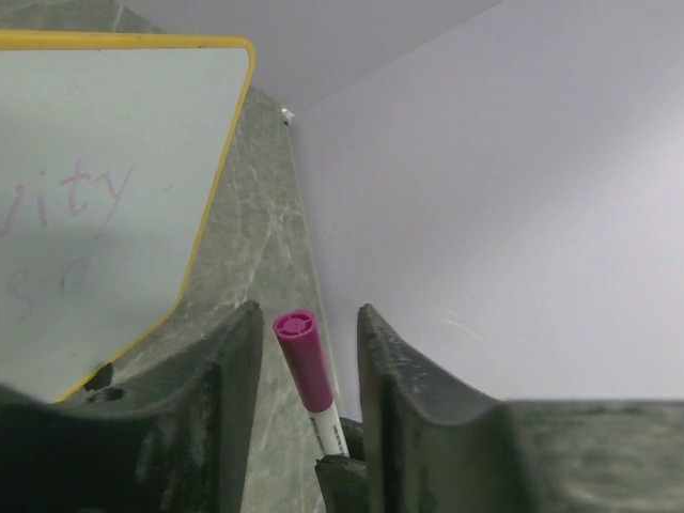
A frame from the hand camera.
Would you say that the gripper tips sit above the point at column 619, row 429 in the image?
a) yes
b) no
a)

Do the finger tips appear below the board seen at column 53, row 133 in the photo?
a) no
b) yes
b)

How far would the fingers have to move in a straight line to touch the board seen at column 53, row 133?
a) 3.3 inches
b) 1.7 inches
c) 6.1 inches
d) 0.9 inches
c)

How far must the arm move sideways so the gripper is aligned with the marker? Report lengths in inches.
left: 0.1 inches

